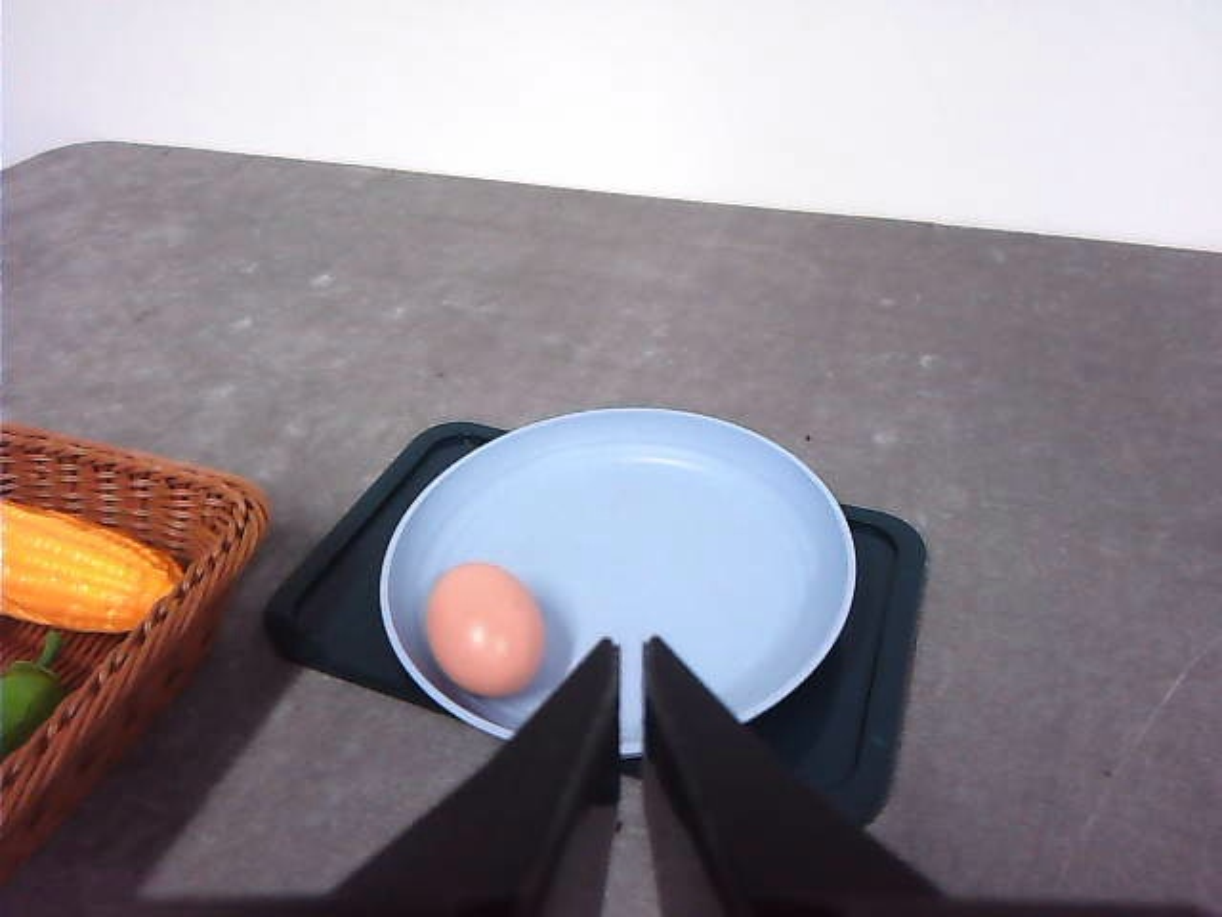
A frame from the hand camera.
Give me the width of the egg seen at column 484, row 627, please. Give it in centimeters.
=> 4.4 cm
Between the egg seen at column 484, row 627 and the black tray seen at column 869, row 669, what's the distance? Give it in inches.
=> 6.1 in
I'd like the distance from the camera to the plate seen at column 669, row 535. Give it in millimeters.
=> 403 mm
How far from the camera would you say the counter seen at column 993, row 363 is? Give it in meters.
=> 0.522 m
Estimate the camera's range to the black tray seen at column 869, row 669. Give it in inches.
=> 13.7 in
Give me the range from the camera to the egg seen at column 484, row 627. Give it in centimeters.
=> 32.3 cm
